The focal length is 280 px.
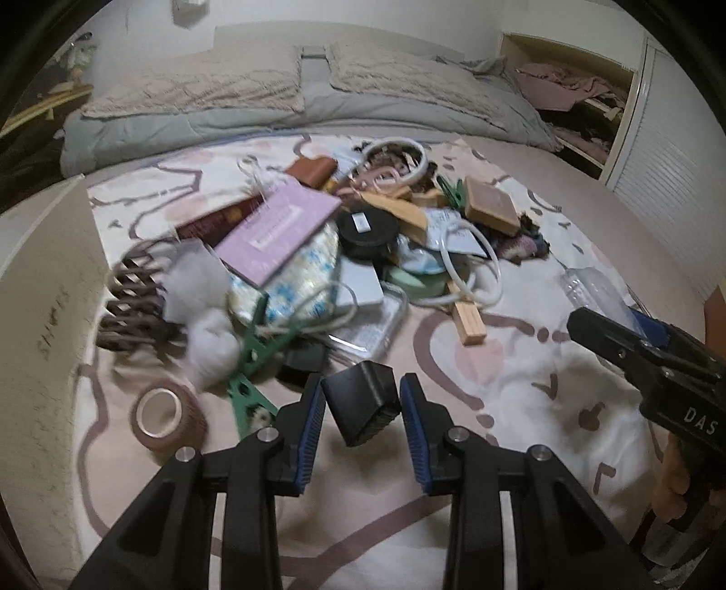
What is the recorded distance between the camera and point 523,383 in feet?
0.561

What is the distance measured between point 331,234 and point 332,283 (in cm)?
4.9

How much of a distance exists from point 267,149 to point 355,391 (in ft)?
1.474

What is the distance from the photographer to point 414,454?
8.1cm

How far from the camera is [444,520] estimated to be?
0.354 feet

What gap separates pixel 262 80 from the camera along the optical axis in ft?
1.785

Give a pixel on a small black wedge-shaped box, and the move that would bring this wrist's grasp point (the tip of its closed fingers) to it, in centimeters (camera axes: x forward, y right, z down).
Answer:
(360, 401), offset (-2.7, 0.0, 0.0)

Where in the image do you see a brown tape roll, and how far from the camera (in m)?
[166, 417], 0.114 m

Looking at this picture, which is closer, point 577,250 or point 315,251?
point 315,251

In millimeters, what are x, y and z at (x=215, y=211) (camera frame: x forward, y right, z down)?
(208, -125, -87)

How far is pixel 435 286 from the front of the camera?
0.208m

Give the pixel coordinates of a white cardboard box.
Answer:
[41, 295]

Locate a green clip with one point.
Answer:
[254,363]

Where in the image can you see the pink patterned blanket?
(499, 363)

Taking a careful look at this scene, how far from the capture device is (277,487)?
0.065 metres

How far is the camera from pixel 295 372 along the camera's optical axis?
14.6cm

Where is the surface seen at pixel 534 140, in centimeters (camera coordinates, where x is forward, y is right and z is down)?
(85.8, 74.9, -73.5)

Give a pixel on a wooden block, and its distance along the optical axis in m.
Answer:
(472, 317), 0.201 m

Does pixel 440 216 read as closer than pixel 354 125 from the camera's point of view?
Yes

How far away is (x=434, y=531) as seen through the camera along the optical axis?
10.4cm

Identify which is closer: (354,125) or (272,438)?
(272,438)

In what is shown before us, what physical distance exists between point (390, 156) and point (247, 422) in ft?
1.015

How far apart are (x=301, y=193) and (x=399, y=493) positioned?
226 mm
